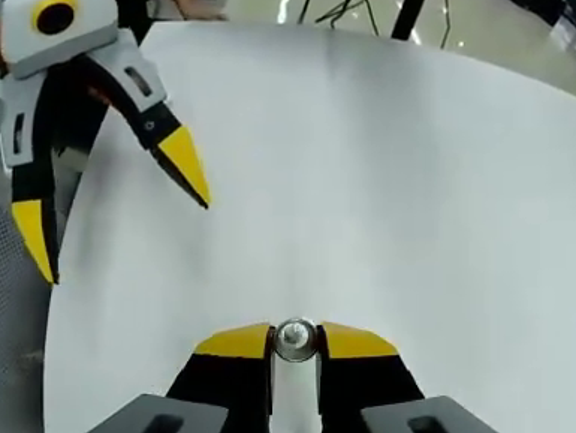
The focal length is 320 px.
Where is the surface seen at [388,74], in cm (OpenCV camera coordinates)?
(13.3, -18.4, 37.3)

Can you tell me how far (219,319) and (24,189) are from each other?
0.161 metres

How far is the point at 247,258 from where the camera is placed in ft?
0.819

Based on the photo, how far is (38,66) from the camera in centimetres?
12.9

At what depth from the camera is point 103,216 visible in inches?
9.81

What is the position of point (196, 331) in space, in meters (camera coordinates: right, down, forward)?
(-0.067, 0.087, 0.219)

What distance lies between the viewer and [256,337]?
103 mm

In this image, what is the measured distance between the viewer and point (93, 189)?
25.9cm

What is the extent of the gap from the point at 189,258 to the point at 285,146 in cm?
14.0

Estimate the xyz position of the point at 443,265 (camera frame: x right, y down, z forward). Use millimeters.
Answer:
(141, 47, 263)

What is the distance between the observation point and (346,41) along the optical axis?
0.397 meters

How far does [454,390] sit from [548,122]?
18.31 inches

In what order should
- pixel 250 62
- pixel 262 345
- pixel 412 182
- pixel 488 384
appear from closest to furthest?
pixel 262 345 → pixel 488 384 → pixel 412 182 → pixel 250 62

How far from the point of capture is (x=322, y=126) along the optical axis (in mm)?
319

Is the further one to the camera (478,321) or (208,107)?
(208,107)

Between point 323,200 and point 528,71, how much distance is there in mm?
2744

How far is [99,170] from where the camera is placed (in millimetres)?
269

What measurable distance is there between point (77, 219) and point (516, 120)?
57.3 cm

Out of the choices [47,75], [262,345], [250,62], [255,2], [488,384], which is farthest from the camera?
[255,2]

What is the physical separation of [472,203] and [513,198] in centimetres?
7.4

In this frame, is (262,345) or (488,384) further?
(488,384)

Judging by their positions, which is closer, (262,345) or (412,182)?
(262,345)

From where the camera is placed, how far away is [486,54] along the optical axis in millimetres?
1809
